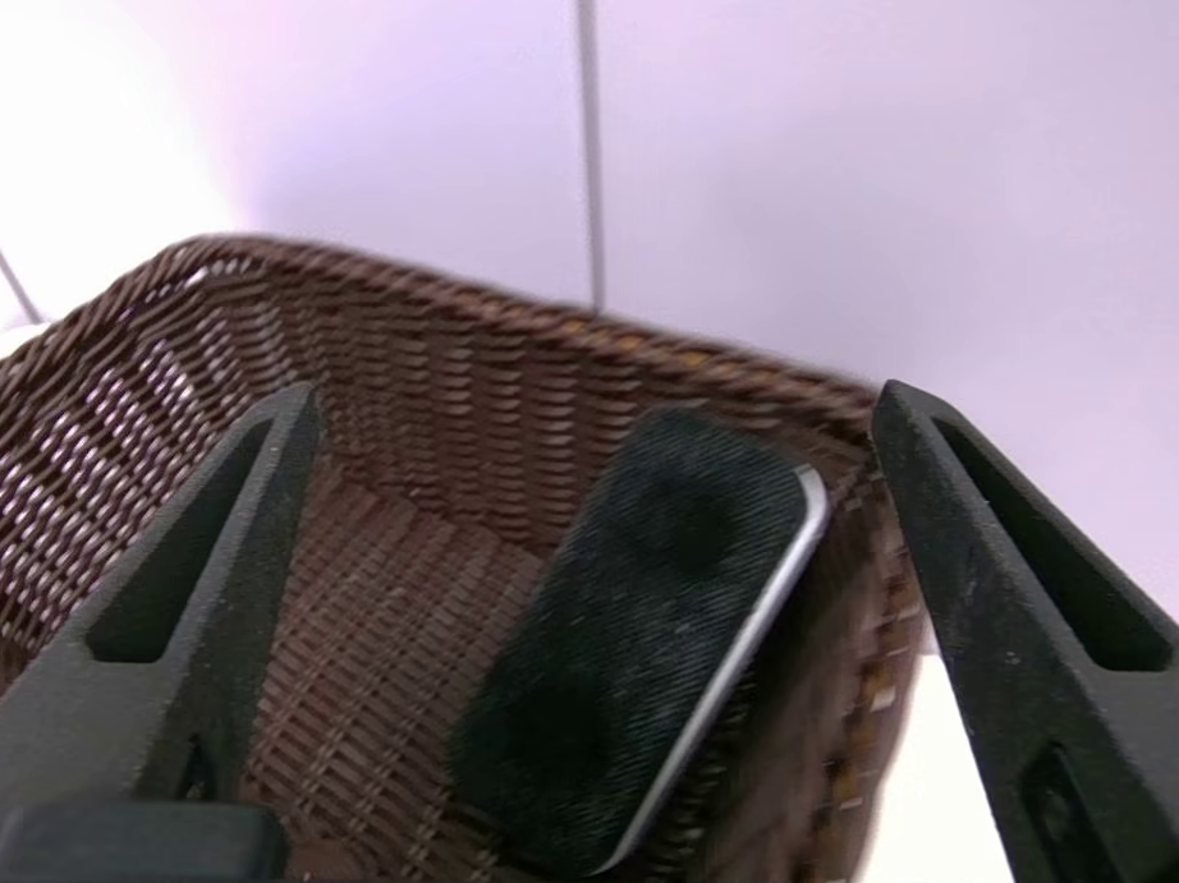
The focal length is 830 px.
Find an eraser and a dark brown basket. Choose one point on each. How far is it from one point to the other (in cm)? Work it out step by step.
Eraser: at (643, 644), depth: about 22.2 cm
Dark brown basket: at (463, 306), depth: about 28.5 cm
Gap across the image: about 11.4 cm
Depth gap = 28.5 - 22.2 = 6.3 cm
Distance = sqrt(gap across the image^2 + depth gap^2) = sqrt(11.4^2 + 6.3^2) = 13.0 cm
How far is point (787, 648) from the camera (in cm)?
23.5
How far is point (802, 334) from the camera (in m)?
0.237
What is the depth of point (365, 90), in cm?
26.5
